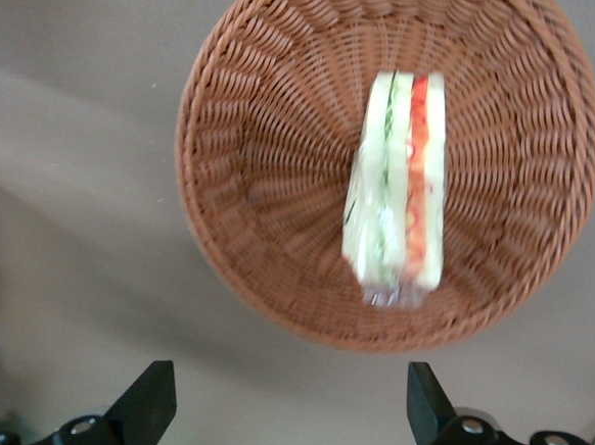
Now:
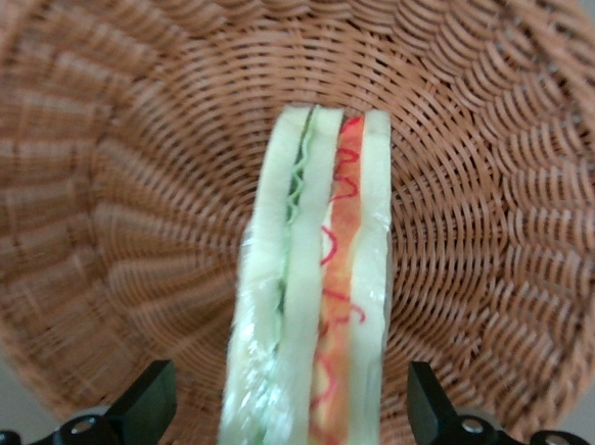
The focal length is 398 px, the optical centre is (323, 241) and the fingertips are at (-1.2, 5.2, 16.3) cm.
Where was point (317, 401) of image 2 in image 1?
[409, 230]
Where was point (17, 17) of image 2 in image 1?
[232, 29]
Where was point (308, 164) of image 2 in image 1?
[394, 107]
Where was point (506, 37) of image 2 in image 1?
[515, 25]
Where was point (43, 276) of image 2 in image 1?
[217, 189]
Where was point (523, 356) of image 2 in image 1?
[530, 235]
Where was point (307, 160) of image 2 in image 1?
[394, 104]
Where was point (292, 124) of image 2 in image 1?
[383, 83]
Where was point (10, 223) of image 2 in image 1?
[204, 153]
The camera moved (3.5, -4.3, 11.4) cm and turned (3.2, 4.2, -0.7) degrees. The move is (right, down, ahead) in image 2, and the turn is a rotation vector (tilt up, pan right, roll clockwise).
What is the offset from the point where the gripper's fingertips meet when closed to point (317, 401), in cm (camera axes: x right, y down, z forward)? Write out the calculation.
In image 1: (409, 230)
Lens distortion: small
With the camera's turn undone = (409, 230) rotated by (-3.2, -4.2, 0.7) degrees = (379, 253)
Shift in y = 253 - 401 = -148 px
Pixels from centre = 253 - 241 = 12 px
Depth = (focal length · move down - pixels from centre · move ahead) / shift = (398 · (-4.3) - 12 · 11.4) / (-148) = (-1711.4 - 136.8) / (-148) = -1848.2 / (-148) = 12.5 cm
Right of the camera = (x - centre x) · depth / focal length = (317 - 323) · 12.5 / 398 = -0.2 cm
Down from the camera = (y - centre y) · depth / focal length = (401 - 241) · 12.5 / 398 = 5.0 cm
From the fingertips = (right, down, depth) - fingertips = (-0.2, 5.0, 12.5) - (-1.2, 5.2, 16.3) = (1.0, -0.2, -3.8) cm
Between the fingers? maybe
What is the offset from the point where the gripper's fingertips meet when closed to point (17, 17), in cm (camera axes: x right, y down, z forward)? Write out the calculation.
In image 1: (232, 29)
Lens distortion: small
With the camera's turn undone = (232, 29) rotated by (-3.2, -4.2, 0.7) degrees = (206, 52)
Shift in x = 206 - 17 = 189 px
Pixels from centre = 206 - 323 = -117 px
Depth = (focal length · move right - pixels from centre · move ahead) / shift = (398 · 3.5 - (-117) · 11.4) / 189 = (1393 - (-1333.8)) / 189 = 2726.8 / 189 = 14.4 cm
Right of the camera = (x - centre x) · depth / focal length = (17 - 323) · 14.4 / 398 = -11.1 cm
Down from the camera = (y - centre y) · depth / focal length = (17 - 241) · 14.4 / 398 = -8.1 cm
From the fingertips = (right, down, depth) - fingertips = (-11.1, -8.1, 14.4) - (-1.2, 5.2, 16.3) = (-9.9, -13.3, -1.9) cm
Between the fingers? no
